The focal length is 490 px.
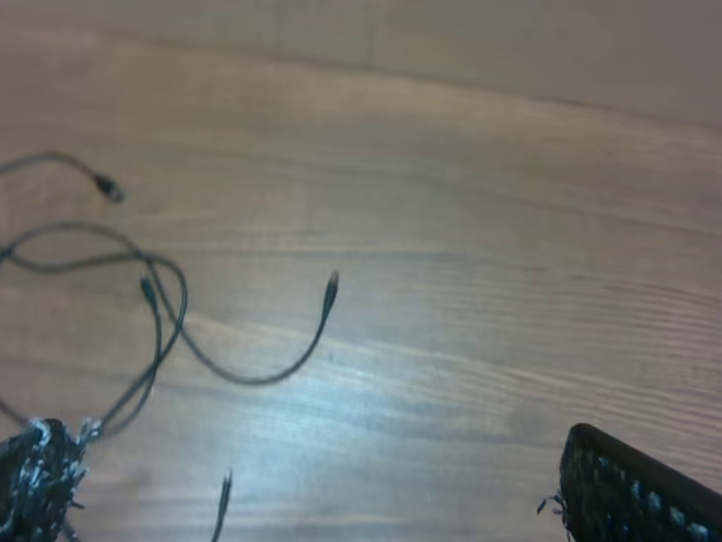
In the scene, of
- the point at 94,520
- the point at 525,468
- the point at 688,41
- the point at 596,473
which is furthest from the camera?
the point at 688,41

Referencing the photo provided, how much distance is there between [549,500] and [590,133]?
464 mm

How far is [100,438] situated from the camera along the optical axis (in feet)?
1.472

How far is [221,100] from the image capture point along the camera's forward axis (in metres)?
0.618

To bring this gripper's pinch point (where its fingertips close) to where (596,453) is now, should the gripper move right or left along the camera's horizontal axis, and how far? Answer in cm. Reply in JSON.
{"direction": "right", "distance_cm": 4.7}

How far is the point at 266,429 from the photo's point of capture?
47.3cm

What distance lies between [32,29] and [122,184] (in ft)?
0.953

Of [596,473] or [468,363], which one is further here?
[468,363]

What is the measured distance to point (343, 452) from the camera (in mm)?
475

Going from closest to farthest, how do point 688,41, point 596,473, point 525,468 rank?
point 596,473 < point 525,468 < point 688,41

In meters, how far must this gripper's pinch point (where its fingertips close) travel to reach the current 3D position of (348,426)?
0.408

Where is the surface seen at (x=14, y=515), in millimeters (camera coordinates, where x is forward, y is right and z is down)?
(71, -53, 38)

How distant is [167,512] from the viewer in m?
0.434

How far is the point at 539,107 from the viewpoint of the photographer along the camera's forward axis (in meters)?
0.677

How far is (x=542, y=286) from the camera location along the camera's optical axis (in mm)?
572

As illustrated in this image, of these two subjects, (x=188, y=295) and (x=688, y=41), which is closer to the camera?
(x=188, y=295)

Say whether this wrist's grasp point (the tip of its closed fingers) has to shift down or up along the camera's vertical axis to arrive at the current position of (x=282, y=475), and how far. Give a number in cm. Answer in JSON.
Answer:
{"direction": "down", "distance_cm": 15.9}

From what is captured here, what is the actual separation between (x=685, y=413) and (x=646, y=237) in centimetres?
20.8

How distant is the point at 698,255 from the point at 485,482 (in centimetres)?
38.8

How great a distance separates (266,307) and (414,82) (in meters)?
0.375

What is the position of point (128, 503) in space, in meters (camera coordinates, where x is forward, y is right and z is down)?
(0.432, -0.214, 0.214)

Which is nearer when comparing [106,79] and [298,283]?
[298,283]

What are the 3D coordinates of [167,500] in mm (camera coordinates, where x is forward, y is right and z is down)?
(438, -179, 212)

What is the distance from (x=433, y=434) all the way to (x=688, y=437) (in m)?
0.267

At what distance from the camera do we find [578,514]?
9.3 centimetres

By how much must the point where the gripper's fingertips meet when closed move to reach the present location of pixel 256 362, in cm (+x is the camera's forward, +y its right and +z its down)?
(40.2, -10.1, 5.9)

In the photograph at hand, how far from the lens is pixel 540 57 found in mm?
626
